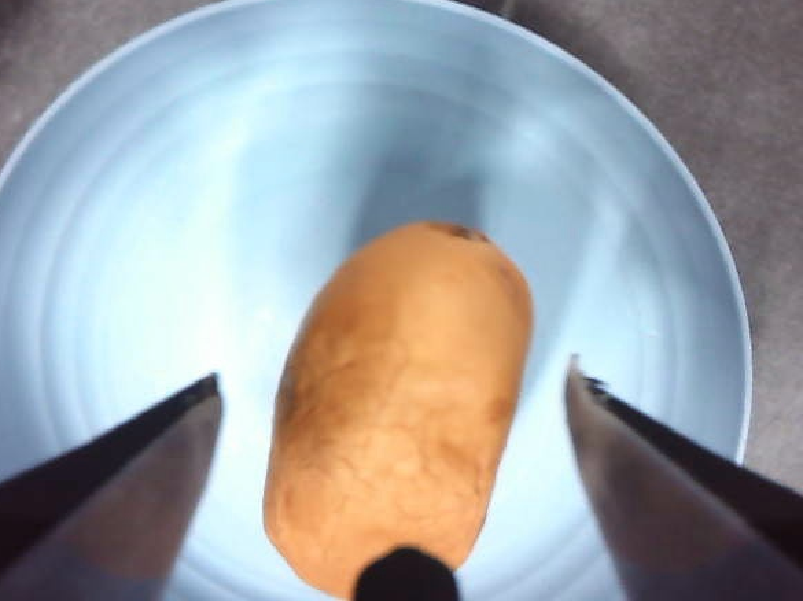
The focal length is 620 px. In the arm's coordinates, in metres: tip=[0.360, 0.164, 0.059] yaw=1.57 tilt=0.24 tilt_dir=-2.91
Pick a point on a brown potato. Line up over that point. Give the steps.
Brown potato: pixel (396, 401)
Spot straight below the gripper: (396, 389)
Offset right in the image: about 0.000 m
Offset up in the image: about 0.002 m
Image right, in the arm's axes = (cos(yaw), sin(yaw)) = (cos(1.57), sin(1.57)) = (0.001, 1.000)
Image up, in the arm's axes = (-sin(yaw), cos(yaw)) = (-1.000, 0.001)
Move = offset right * image right + offset up * image up = 0.000 * (0.001, 1.000) + 0.002 * (-1.000, 0.001) = (-0.002, 0.000) m
Goal = tip + move = (0.360, 0.164) + (-0.002, 0.000) = (0.358, 0.164) m
Distance to move = sqrt((-0.002)^2 + 0.000^2) = 0.002 m
Lined up before moving (within 0.02 m)? 0.002 < 0.02, so yes
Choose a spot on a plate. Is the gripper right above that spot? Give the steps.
Plate: pixel (164, 227)
Spot straight below the gripper: (396, 389)
Offset right in the image: about -0.066 m
Offset up in the image: about 0.031 m
Image right, in the arm's axes = (cos(yaw), sin(yaw)) = (cos(1.57), sin(1.57)) = (0.001, 1.000)
Image up, in the arm's axes = (-sin(yaw), cos(yaw)) = (-1.000, 0.001)
Move = offset right * image right + offset up * image up = -0.066 * (0.001, 1.000) + 0.031 * (-1.000, 0.001) = (-0.031, -0.066) m
Goal = tip + move = (0.360, 0.164) + (-0.031, -0.066) = (0.329, 0.098) m
Distance to move = sqrt((-0.031)^2 + (-0.066)^2) = 0.073 m
Lined up (within 0.02 m)? 0.073 >= 0.02, so no
